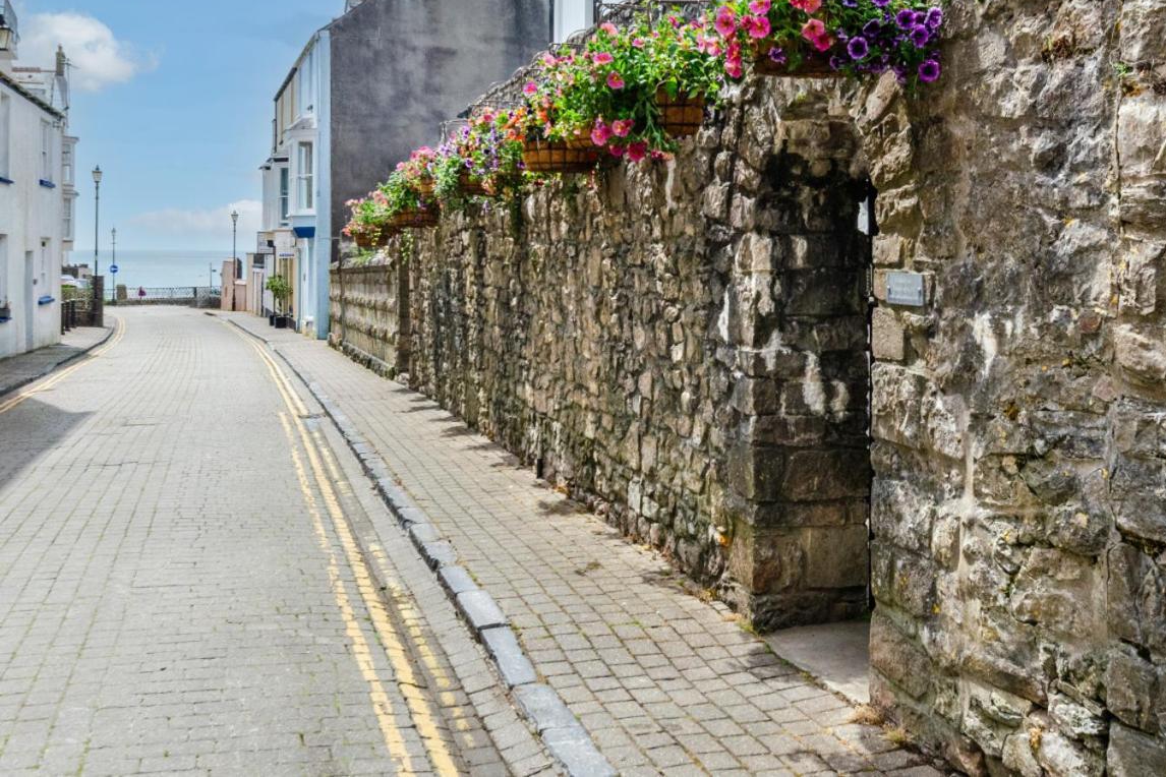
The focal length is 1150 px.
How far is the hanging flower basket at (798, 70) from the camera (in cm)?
485.9
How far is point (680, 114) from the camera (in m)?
6.81
